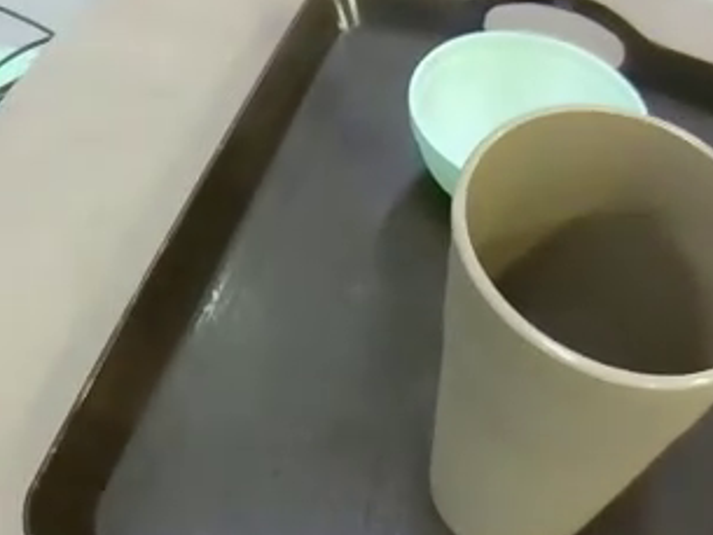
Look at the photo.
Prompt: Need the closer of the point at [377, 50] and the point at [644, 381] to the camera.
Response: The point at [644, 381]

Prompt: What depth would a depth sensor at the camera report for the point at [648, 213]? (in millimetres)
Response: About 245 millimetres

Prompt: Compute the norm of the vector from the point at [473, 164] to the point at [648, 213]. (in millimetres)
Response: About 67 millimetres

